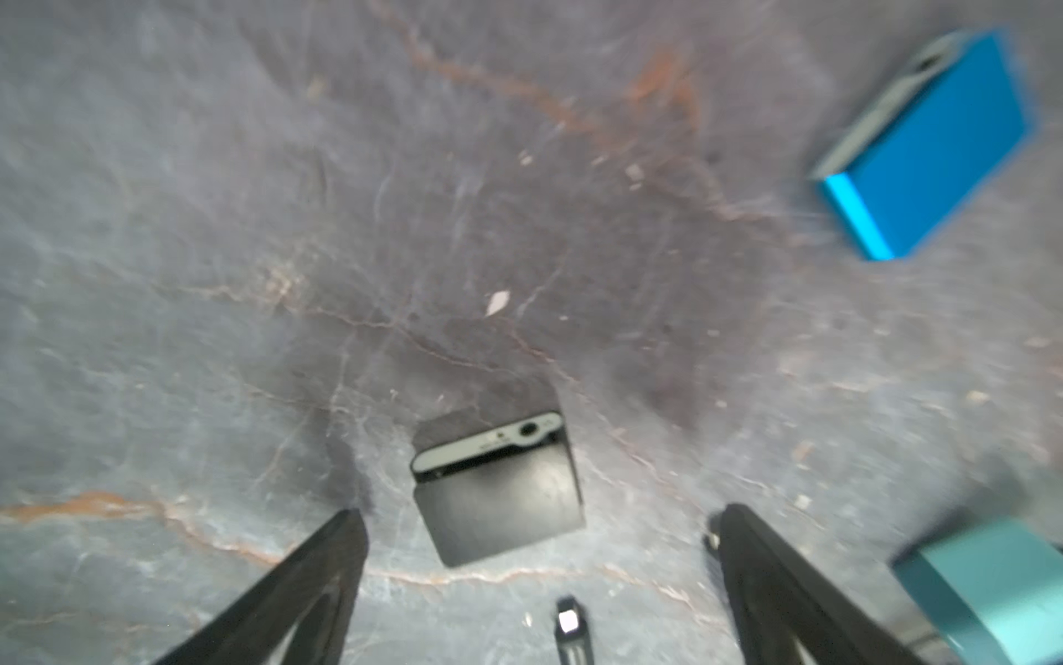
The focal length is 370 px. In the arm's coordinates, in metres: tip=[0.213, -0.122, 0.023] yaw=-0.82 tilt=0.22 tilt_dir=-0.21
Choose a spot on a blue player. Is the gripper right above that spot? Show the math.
Blue player: pixel (931, 150)
Spot straight below the gripper: (530, 504)
Error right in the image ≈ 0.090 m
Error up in the image ≈ 0.085 m
Image right, in the arm's axes = (cos(yaw), sin(yaw)) = (cos(-0.82), sin(-0.82)) = (0.682, -0.731)
Image up, in the arm's axes = (-sin(yaw), cos(yaw)) = (0.731, 0.682)
Move = error right × image right + error up × image up = 0.090 × (0.682, -0.731) + 0.085 × (0.731, 0.682) = (0.124, -0.008) m
Goal = tip + move = (0.213, -0.122) + (0.124, -0.008) = (0.337, -0.130) m
Length of the move = √(0.124² + (-0.008)²) = 0.124 m
Lined up (within 0.02 m)? 0.124 ≥ 0.02, so no
